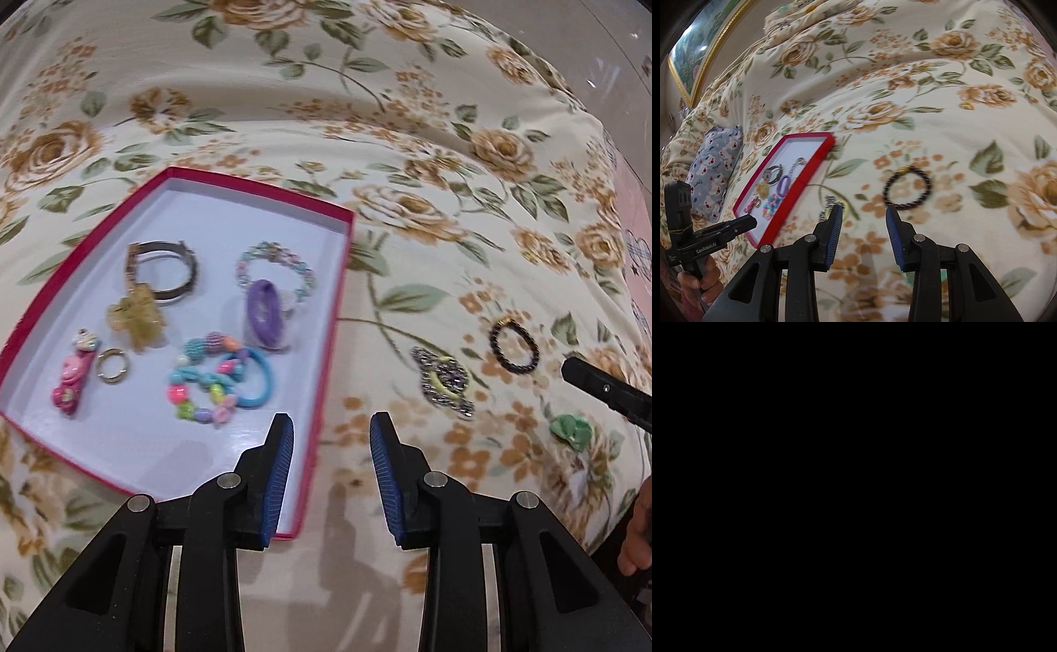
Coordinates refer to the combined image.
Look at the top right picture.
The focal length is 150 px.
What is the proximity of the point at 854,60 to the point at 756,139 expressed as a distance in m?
0.57

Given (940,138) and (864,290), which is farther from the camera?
(940,138)

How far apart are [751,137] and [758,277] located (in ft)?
2.62

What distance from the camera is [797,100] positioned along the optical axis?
1.743 feet

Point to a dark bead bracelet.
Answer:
(907, 189)

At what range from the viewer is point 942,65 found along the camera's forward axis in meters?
0.34

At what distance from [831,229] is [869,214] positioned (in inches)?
4.19

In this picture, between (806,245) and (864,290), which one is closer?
(806,245)

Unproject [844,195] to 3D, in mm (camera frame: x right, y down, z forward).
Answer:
(-27, 39, 227)

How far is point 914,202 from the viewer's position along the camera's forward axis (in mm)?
171

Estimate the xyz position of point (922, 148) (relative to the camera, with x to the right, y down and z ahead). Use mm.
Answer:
(91, -33, 216)

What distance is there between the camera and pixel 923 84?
332 millimetres

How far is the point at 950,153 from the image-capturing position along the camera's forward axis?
0.19 meters

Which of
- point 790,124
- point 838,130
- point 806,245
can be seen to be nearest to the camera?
point 806,245

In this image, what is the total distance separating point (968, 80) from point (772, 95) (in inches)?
27.85

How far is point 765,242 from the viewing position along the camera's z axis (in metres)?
0.21

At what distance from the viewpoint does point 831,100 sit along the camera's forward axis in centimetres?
48.4

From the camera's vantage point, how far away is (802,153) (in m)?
0.36
